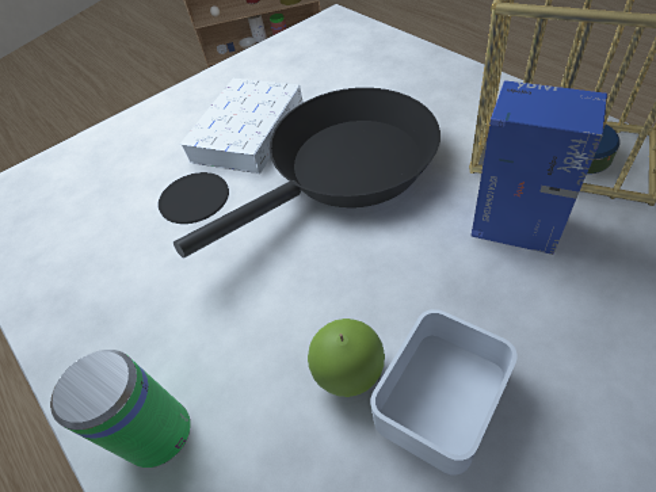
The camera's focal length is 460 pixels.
What's the depth to the coaster near (193, 198), in inches? Digits only.
=> 26.4
At what distance from the camera does the book near (240, 125) appear, in inches? Digits only.
=> 28.1
Can you tell how far the can near (121, 408) is from the camera, in inches? Digits only.
=> 13.9
For the log: distance between the can near (121, 408) and the bin near (442, 389), in inches? Digits only.
=> 11.2
Which would the camera see as farther away: the spot at (240, 218) or the bin near (442, 389)?
=> spot at (240, 218)
In this image, which is closer: the spot at (69, 378) or the spot at (372, 99)?
=> spot at (69, 378)
Compare the depth of the spot at (155, 262) and the spot at (7, 138); which is closer to the camera?
=> spot at (155, 262)
